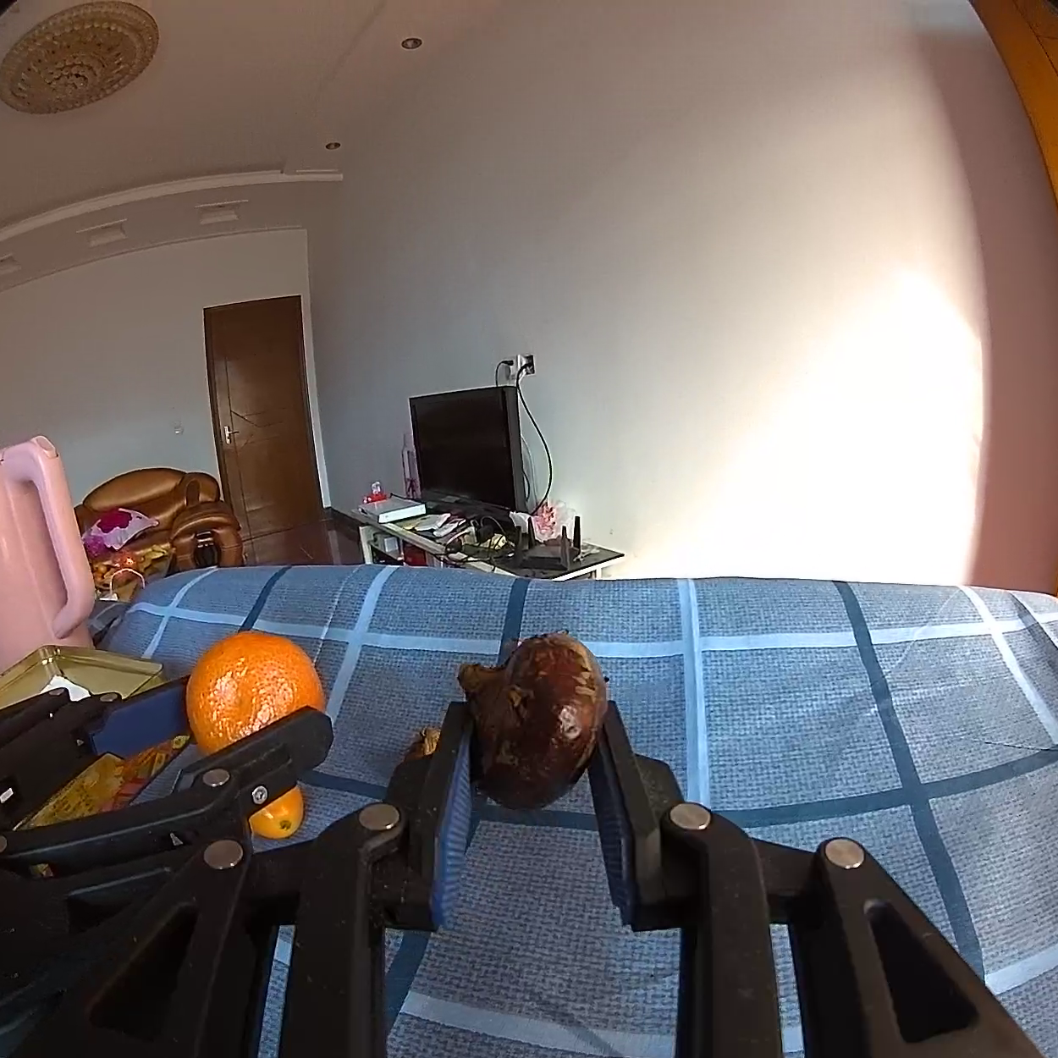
### If a flash went off at the camera, which object would its light reach last, the dark brown fruit at <537, 708> or the television?
the television

### If the image were displayed upside down on a monitor, which of the dark brown fruit at <537, 708> or the television would a viewer see further up the screen?
the dark brown fruit

### Suppose the orange fruit at <250, 678> stays put and the dark brown fruit at <537, 708> is blown toward it. Would the dark brown fruit at <537, 708> drift to the right in the photo?
no

### When painting this scene from back to front, would the dark brown fruit at <537, 708> be painted after the television?
yes

### If you read the image row by row starting at the top edge, which of the television or the orange fruit at <250, 678> comes up first?
the television

